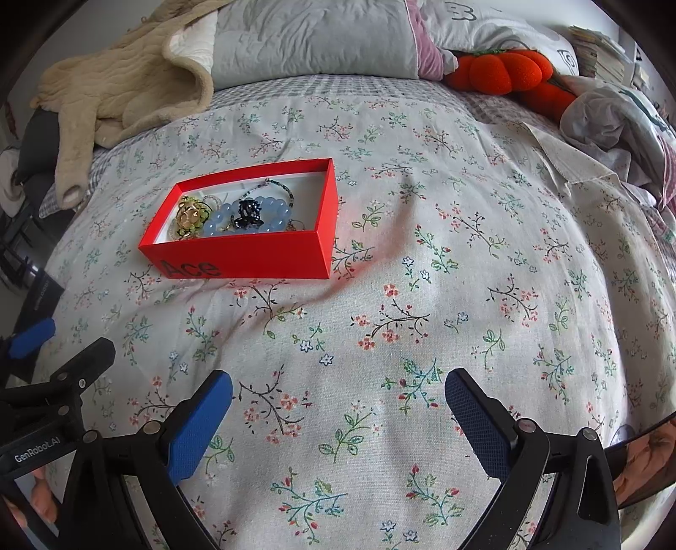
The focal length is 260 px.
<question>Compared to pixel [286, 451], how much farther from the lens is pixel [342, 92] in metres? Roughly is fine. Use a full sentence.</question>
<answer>The depth of pixel [342, 92] exceeds that of pixel [286, 451] by 0.24 m.</answer>
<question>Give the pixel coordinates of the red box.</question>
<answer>[249, 256]</answer>
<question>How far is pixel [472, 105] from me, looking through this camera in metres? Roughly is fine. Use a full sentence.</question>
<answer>Seen from the camera, pixel [472, 105] lies at a depth of 0.45 m.</answer>
